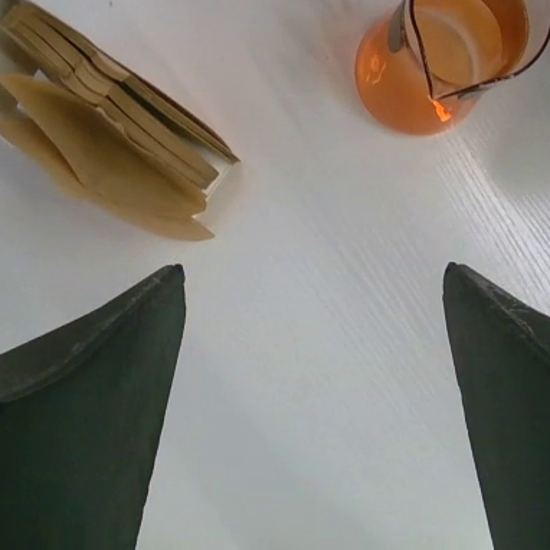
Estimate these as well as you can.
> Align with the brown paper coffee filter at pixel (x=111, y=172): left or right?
left
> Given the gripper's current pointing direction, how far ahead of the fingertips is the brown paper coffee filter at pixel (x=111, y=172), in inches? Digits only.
5
